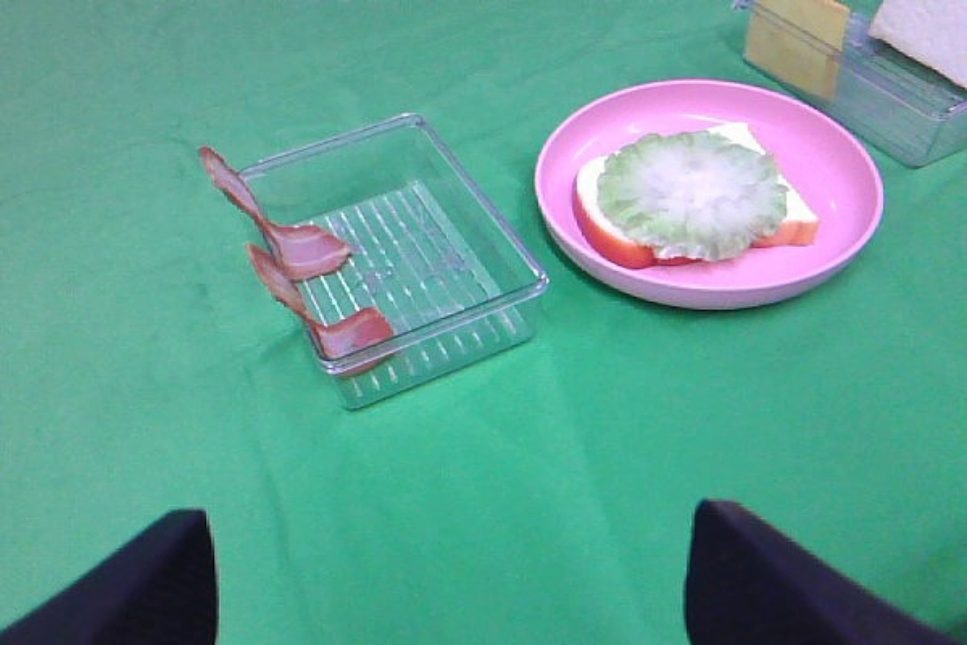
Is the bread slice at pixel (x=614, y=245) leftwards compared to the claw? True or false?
false
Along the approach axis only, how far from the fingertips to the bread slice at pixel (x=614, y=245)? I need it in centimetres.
38.0
